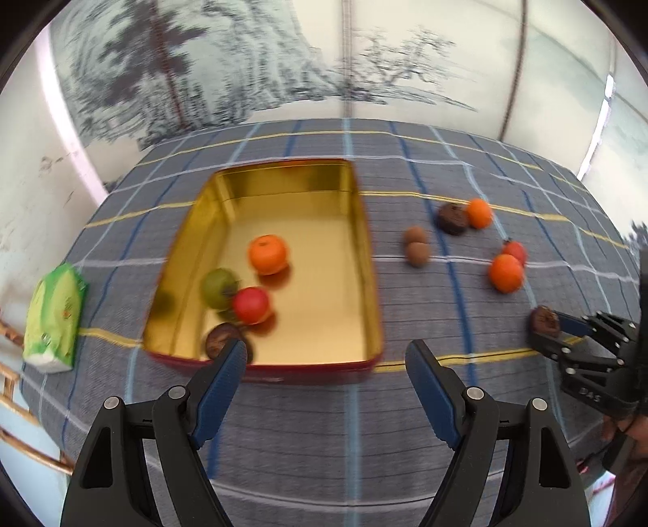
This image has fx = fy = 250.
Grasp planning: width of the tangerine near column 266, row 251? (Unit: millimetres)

I'd say 37 mm.

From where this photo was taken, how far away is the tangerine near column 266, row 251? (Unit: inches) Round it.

Roughly 8 in from the viewpoint.

